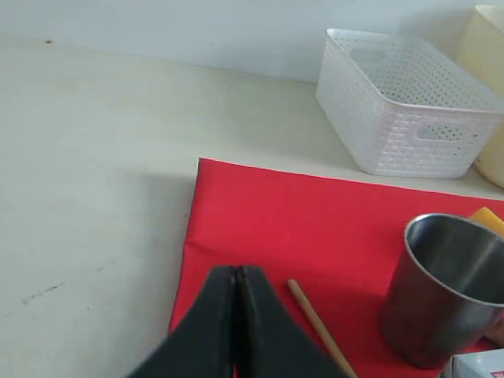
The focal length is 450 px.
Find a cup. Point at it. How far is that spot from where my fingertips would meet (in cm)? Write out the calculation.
Where the fingertips would meet: at (241, 299), depth ≈ 12.0 cm
Cup: at (459, 276), depth ≈ 32.0 cm
Ahead = object depth - fingertip depth = 32.0 - 12.0 = 20.0 cm
Right of the fingertips ≈ 15.5 cm
Down from the fingertips ≈ 3.7 cm
Straight-line distance = √(ahead² + right² + down²) = √(20.0² + 15.5² + 3.7²) = 25.6 cm
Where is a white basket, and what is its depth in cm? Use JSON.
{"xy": [406, 110], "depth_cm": 43.7}
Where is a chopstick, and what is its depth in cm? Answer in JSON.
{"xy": [305, 305], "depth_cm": 32.6}
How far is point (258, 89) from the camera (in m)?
0.630
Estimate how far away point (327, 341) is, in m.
0.306
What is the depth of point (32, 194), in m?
0.392
